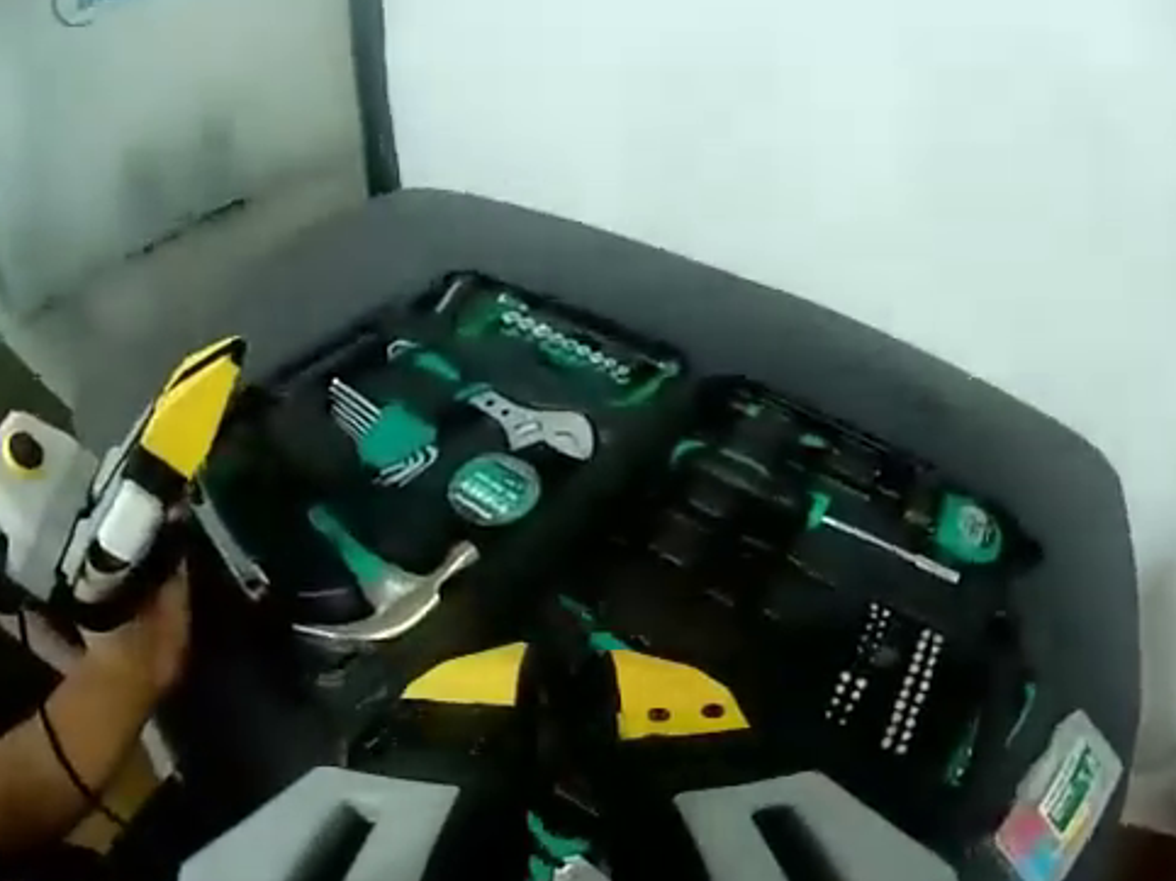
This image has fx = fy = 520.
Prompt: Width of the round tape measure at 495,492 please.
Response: It's about 5.6 centimetres across.

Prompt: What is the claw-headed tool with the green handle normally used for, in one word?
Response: Hammering

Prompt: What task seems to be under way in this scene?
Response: Someone seems to be using hand-held grippers to handle tools in an open tool kit.

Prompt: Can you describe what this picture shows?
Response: An open black case of green and silver hand tools sits on a dark grey surface, with yellow-tipped grippers and a person's arm near it.

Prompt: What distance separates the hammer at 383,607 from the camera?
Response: Roughly 24.0 centimetres from the viewpoint.

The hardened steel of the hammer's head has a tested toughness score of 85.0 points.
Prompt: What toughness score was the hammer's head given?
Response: 85.0 points

